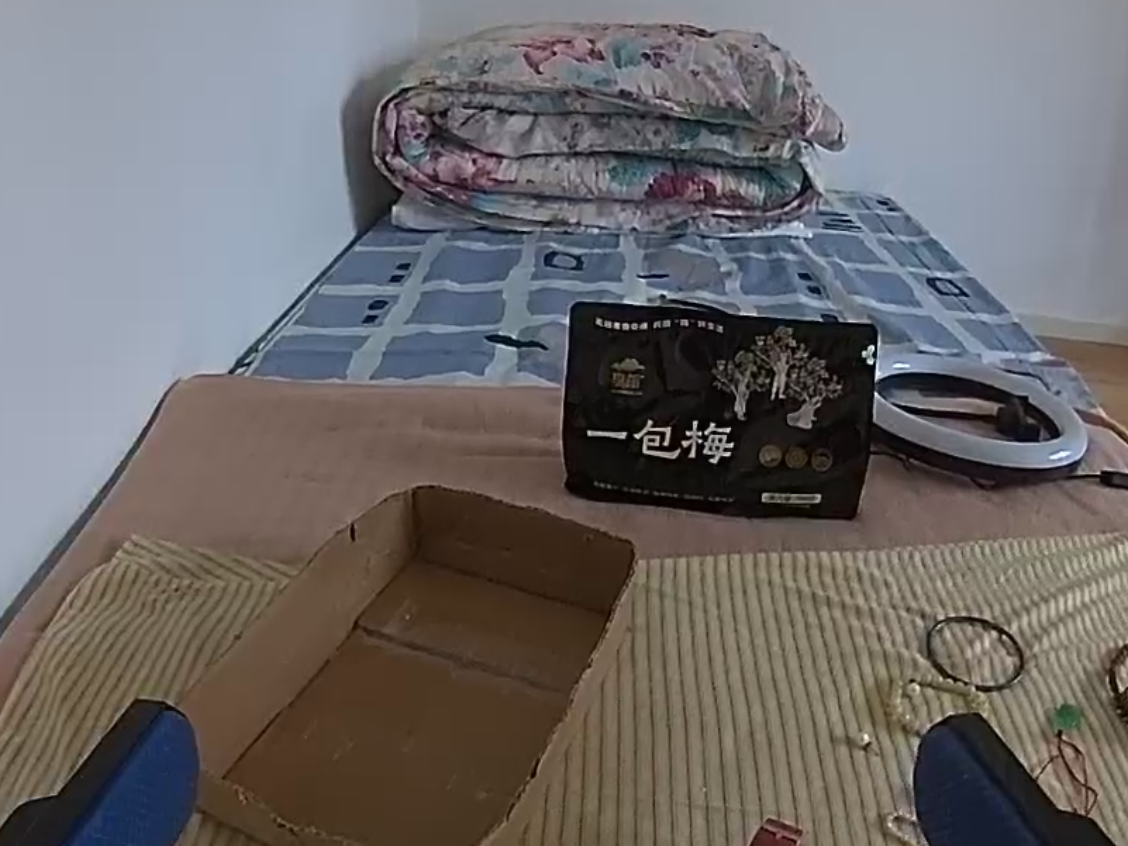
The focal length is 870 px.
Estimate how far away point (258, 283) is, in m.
1.019
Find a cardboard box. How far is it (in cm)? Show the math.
Location: (383, 725)
Opposite edges: (266, 610), (552, 743)
Apparent size = √((552 - 266)² + (743 - 610)²) = 315 px
True size ≈ 17.6 cm
Distance from the camera = focal length × true size / apparent size = 870 × 17.6 / 315 = 48.6 cm
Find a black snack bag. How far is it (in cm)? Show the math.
Location: (687, 408)
Opposite edges: (565, 398), (869, 422)
Apparent size = √((869 - 565)² + (422 - 398)²) = 305 px
True size ≈ 23.2 cm
Distance from the camera = focal length × true size / apparent size = 870 × 23.2 / 305 = 66.2 cm
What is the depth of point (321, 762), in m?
0.444
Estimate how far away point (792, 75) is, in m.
1.212
